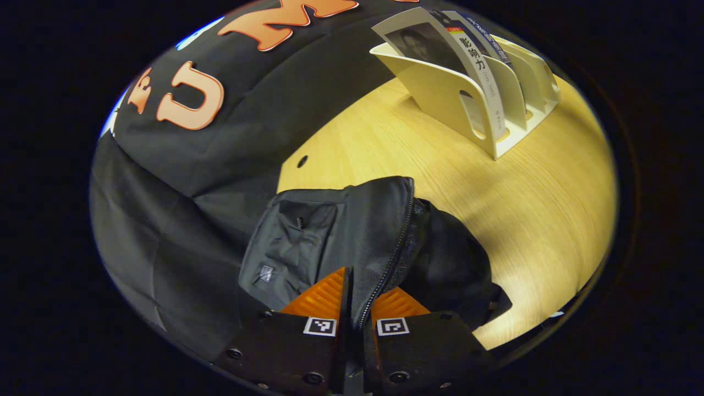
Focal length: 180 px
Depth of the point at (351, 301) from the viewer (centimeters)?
9.4
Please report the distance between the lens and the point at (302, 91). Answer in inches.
18.3
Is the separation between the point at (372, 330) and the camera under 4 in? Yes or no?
Yes.
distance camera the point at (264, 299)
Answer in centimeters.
25.2
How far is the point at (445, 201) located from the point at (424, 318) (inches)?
7.5
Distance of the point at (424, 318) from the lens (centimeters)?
6.1
